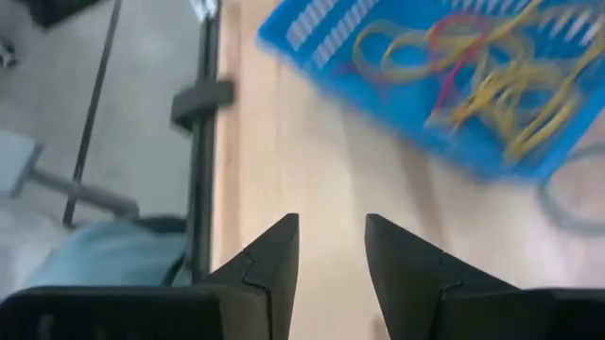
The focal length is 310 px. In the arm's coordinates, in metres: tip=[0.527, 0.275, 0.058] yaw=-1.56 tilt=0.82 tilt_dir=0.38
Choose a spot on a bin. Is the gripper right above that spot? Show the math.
Bin: pixel (454, 85)
Spot straight below the gripper: (366, 249)
Offset right in the image ≈ 0.058 m
Offset up in the image ≈ 0.088 m
Image right, in the arm's axes = (cos(yaw), sin(yaw)) = (cos(-1.56), sin(-1.56)) = (0.011, -1.000)
Image up, in the arm's axes = (-sin(yaw), cos(yaw)) = (1.000, 0.011)
Move = offset right × image right + offset up × image up = 0.058 × (0.011, -1.000) + 0.088 × (1.000, 0.011) = (0.089, -0.057) m
Target = tip + move = (0.527, 0.275) + (0.089, -0.057) = (0.616, 0.218) m
Length of the move = √(0.089² + (-0.057)²) = 0.106 m
Lined up (within 0.02 m)? 0.106 ≥ 0.02, so no
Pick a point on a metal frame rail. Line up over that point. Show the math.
Metal frame rail: pixel (201, 142)
Spot straight below the gripper: (366, 249)
Offset right in the image ≈ -0.120 m
Offset up in the image ≈ 0.087 m
Image right, in the arm's axes = (cos(yaw), sin(yaw)) = (cos(-1.56), sin(-1.56)) = (0.011, -1.000)
Image up, in the arm's axes = (-sin(yaw), cos(yaw)) = (1.000, 0.011)
Move = offset right × image right + offset up × image up = -0.120 × (0.011, -1.000) + 0.087 × (1.000, 0.011) = (0.086, 0.121) m
Target = tip + move = (0.527, 0.275) + (0.086, 0.121) = (0.613, 0.396) m
Length of the move = √(0.086² + 0.121²) = 0.148 m
Lined up to begin with (within 0.02 m)? 0.148 ≥ 0.02, so no
